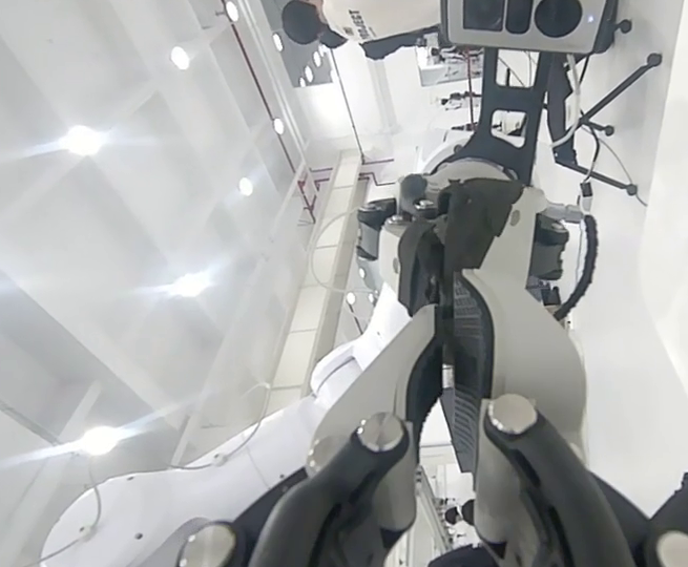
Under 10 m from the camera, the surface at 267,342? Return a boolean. True
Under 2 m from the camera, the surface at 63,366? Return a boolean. False
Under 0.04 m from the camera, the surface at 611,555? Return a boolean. False
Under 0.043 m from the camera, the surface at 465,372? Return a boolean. False
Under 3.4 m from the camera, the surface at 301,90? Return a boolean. False
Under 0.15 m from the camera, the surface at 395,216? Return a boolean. False
